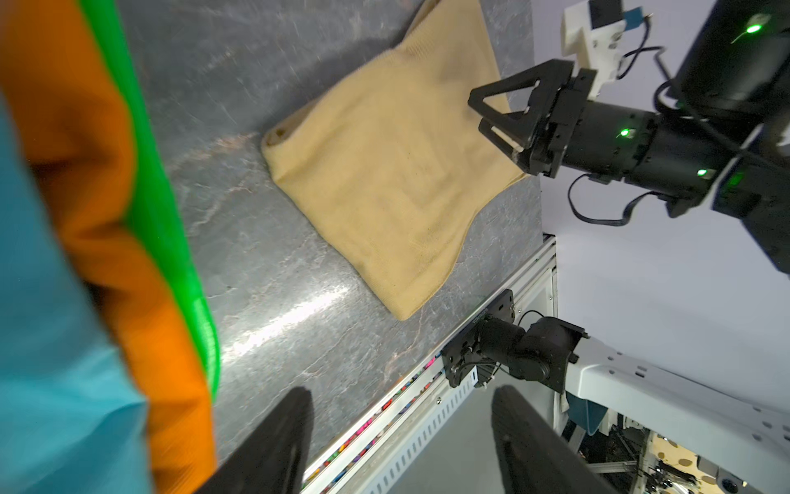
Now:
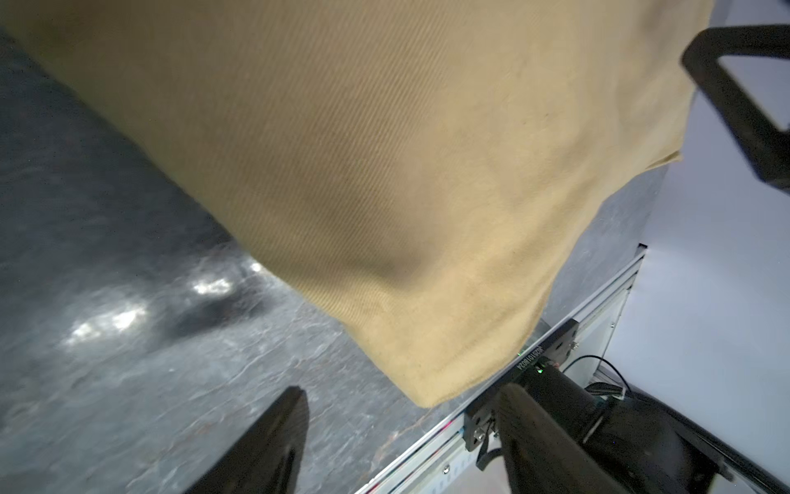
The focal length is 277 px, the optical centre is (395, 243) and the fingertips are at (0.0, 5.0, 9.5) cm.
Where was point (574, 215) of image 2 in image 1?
[456, 209]
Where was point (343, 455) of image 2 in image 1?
[366, 361]
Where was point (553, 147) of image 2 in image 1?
[434, 181]
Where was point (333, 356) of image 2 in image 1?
[354, 291]
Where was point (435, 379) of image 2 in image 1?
[404, 295]
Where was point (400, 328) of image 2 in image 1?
[381, 263]
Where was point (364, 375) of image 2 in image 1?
[370, 306]
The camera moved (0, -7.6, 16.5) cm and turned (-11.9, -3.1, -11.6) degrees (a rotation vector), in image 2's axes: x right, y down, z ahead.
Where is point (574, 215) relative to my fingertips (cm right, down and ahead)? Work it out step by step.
Same point in image 1: (456, 209)
Lens distortion: small
Without the rotation = (456, 209) rotated by (11.9, 3.1, 11.6) degrees = (487, 163)
Parallax in x = 487 − 574 = -87 px
Pixels from centre = 487 − 395 = 92 px
Depth = (focal length × move right − pixels from centre × move ahead) / parallax = (277 × 0 − 92 × 16.5) / (-87) = (0 − 1518) / (-87) = -1518 / (-87) = 17.4 cm
Right of the camera ≈ 11.2 cm
Down from the camera ≈ -1.6 cm
Offset = (right, down, depth) − fingertips = (11.2, -1.6, 17.4) − (0.0, 5.0, 9.5) = (11.2, -6.6, 7.9) cm
If I closed now, would that point be between the fingertips? no
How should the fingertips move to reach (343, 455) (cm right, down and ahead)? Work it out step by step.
Same point in image 1: (366, 361)
Lens distortion: small
Without the rotation = (366, 361) rotated by (11.9, 3.1, 11.6) degrees = (366, 292)
Parallax in y = 292 − 455 = -163 px
Pixels from centre = 292 − 243 = 49 px
Depth = (focal length × move down − pixels from centre × move ahead) / parallax = (277 × (-7.6) − 49 × 16.5) / (-163) = (-2105.2 − 808.5) / (-163) = -2913.7 / (-163) = 17.9 cm
Right of the camera ≈ -3.4 cm
Down from the camera ≈ 12.8 cm
Offset = (right, down, depth) − fingertips = (-3.4, 12.8, 17.9) − (0.0, 5.0, 9.5) = (-3.4, 7.8, 8.4) cm
If I closed now, would that point be between the fingertips? no
